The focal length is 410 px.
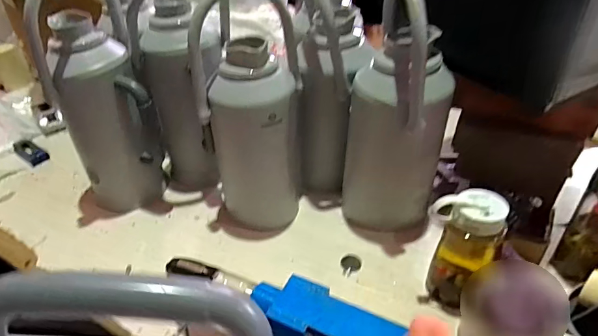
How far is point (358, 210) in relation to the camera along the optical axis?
82.2cm

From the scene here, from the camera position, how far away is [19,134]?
3.786 feet

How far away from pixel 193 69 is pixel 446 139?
1.616 ft

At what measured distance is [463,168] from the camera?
830mm

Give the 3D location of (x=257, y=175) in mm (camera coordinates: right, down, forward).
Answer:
(-81, 16, 776)

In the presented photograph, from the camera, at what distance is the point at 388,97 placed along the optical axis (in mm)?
661

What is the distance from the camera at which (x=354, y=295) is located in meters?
0.692

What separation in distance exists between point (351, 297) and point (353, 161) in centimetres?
24.8

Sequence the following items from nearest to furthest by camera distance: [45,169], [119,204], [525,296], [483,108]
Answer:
1. [525,296]
2. [483,108]
3. [119,204]
4. [45,169]

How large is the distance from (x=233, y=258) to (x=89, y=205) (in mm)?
382

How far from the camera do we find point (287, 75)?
0.720 m

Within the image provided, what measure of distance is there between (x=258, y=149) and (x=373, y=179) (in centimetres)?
21.3

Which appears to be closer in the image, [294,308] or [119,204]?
[294,308]

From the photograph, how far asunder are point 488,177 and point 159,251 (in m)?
0.637

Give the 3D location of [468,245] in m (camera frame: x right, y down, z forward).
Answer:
(0.252, 0.119, 0.639)

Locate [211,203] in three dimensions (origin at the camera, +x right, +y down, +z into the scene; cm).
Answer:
(-19.6, 8.0, 88.7)

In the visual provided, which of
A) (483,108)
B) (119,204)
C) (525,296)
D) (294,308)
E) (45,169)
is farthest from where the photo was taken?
(45,169)

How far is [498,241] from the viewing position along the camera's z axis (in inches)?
24.17

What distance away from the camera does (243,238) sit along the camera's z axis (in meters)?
0.811

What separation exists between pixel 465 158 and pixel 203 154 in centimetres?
53.3

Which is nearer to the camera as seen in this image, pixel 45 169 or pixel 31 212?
pixel 31 212

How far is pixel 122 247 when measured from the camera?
78.9cm

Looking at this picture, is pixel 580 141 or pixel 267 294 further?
pixel 580 141
